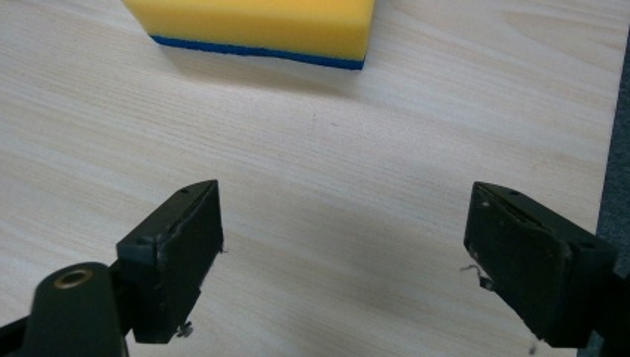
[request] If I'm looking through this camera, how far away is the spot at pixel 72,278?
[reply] 63 mm
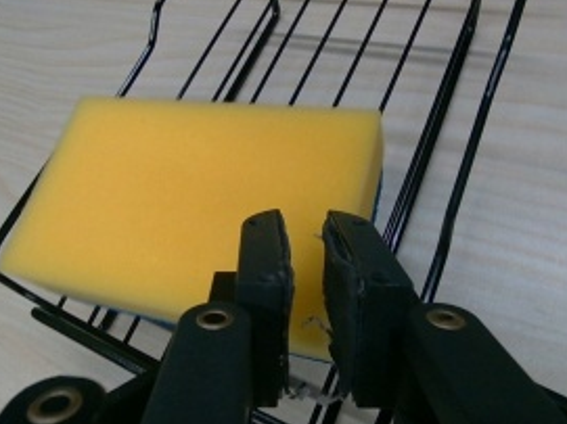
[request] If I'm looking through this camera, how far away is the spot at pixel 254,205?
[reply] 136 mm
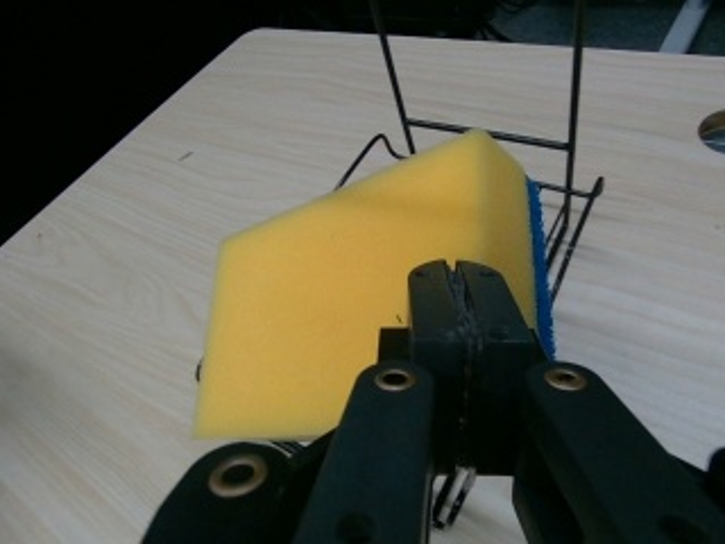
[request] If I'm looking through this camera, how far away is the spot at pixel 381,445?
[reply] 60 mm
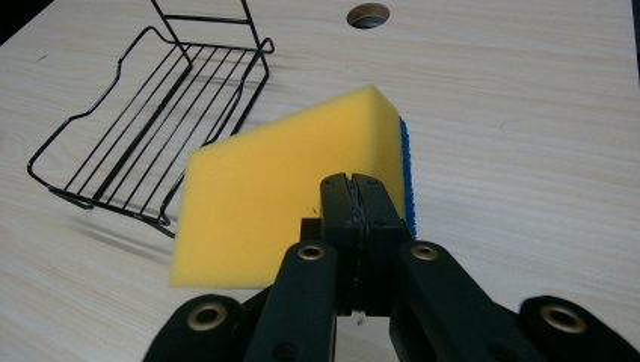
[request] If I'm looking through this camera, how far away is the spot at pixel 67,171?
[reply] 338 mm
